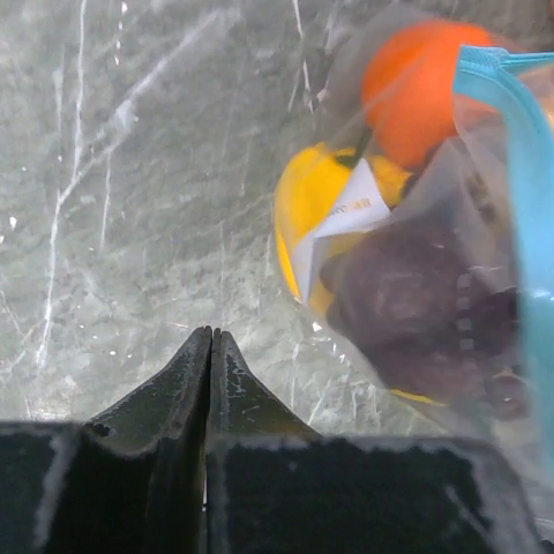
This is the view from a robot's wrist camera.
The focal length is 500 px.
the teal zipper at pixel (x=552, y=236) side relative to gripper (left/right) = right
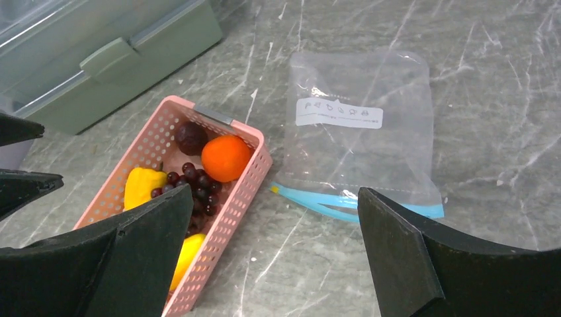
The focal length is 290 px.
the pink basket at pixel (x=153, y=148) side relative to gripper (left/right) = left
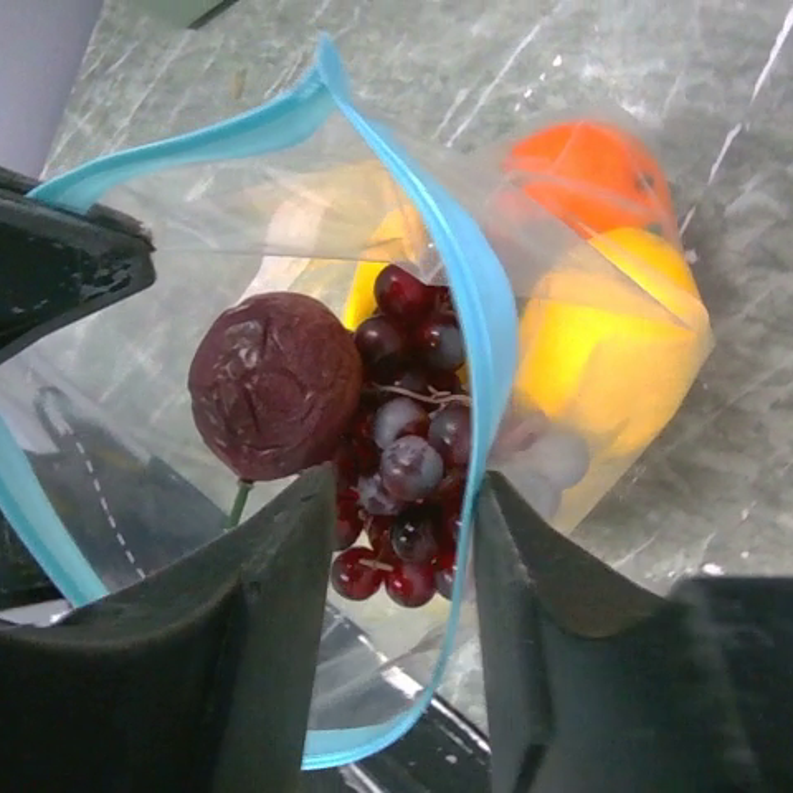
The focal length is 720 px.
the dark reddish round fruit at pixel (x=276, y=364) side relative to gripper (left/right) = left
